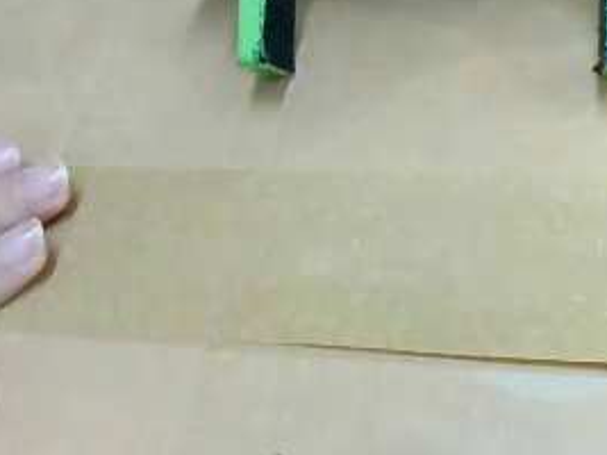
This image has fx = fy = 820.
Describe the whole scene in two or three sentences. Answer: A wide strip of brown tape runs across a tan surface that looks like cardboard or paper, with part of its lower edge lifted. A person's fingertips rest at the left side of the photo. Green and black gripper tips come in from the top and the right edge.
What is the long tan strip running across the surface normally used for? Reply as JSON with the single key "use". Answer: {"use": "sealing or sticking things together"}
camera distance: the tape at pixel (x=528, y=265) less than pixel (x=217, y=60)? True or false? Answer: True.
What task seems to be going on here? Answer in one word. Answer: Taping
